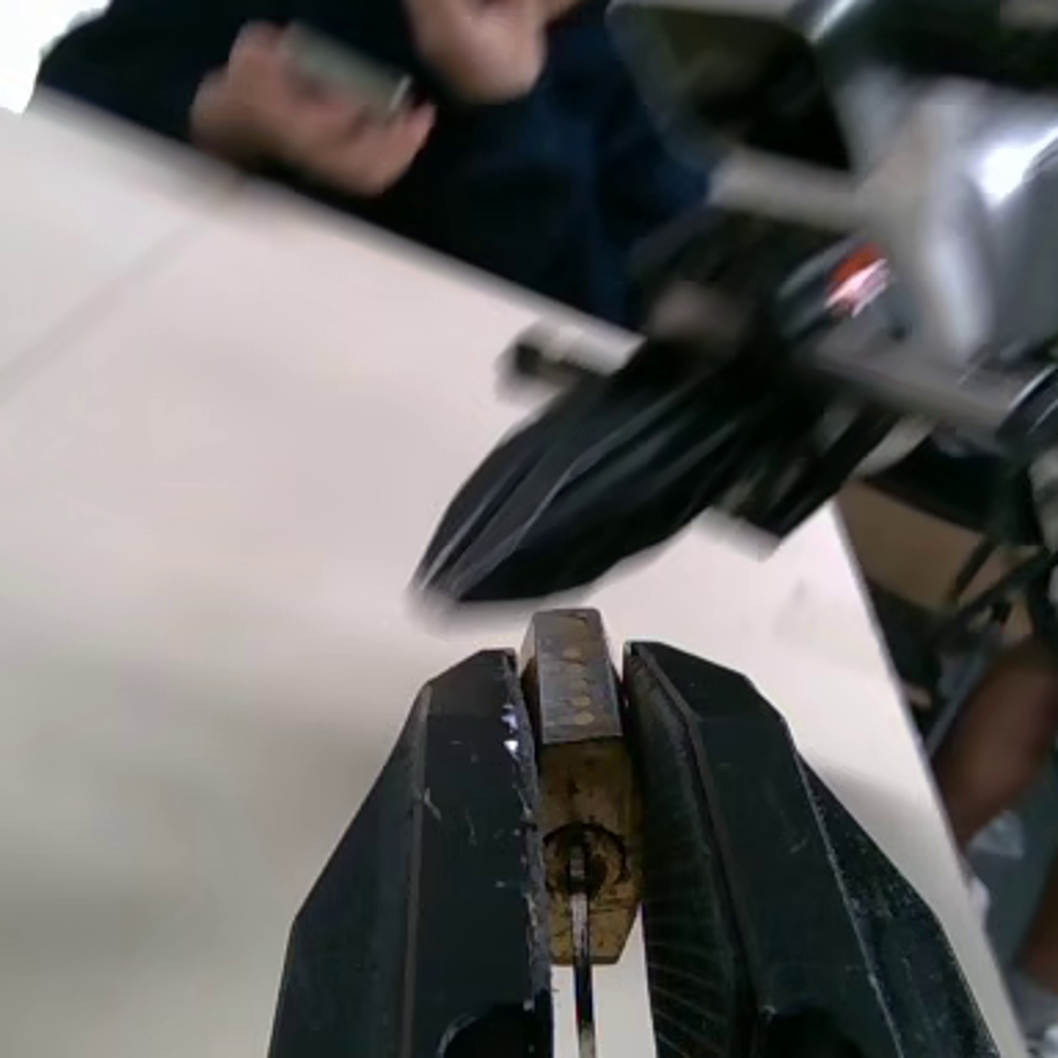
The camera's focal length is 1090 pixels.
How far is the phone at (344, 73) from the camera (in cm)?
59.2
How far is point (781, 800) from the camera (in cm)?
7.1
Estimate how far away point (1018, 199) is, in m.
0.179
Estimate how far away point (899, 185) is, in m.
0.162
